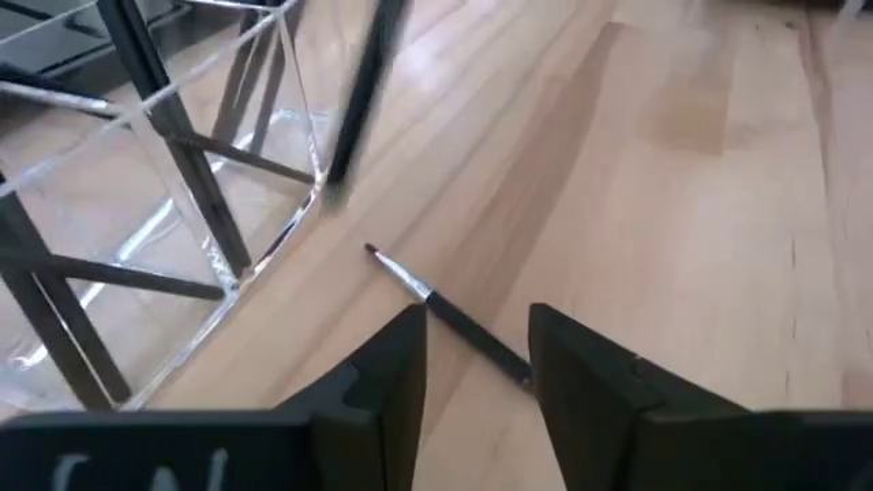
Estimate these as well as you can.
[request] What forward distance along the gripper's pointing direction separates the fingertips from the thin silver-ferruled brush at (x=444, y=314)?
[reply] About 4.6 centimetres, forward only.
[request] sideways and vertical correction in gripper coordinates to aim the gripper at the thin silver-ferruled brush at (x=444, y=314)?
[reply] It's 0.9 centimetres left and 2.1 centimetres down.
